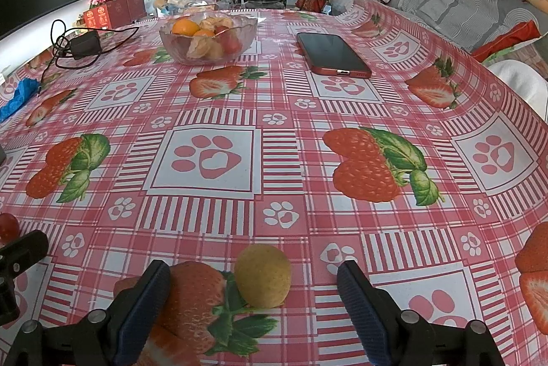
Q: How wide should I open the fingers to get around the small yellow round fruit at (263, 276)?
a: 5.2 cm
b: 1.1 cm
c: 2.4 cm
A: c: 2.4 cm
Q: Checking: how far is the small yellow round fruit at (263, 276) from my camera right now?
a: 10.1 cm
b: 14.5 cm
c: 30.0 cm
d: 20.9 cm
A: a: 10.1 cm
